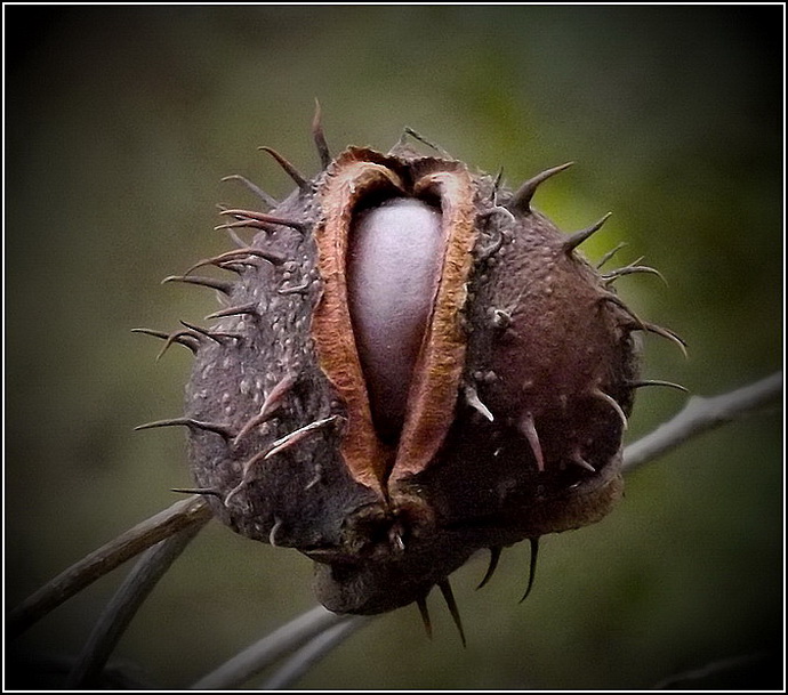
- how far between the chestnut seed @ [393, 300] and the thorn @ [275, 451]
1: 1.2 inches 2: 0.8 inches
- 2
- How far from the camera would you say the thorn @ [275, 451] is?
1: 8.6 inches 2: 5.1 inches
- 2
- how wide would u say the horse chestnut husk is
1: 14.3 inches 2: 2.0 inches 3: 3.8 inches 4: 7.4 inches
- 2
- What does the thorn @ [275, 451] measure lengthwise?
- 0.6 inches.
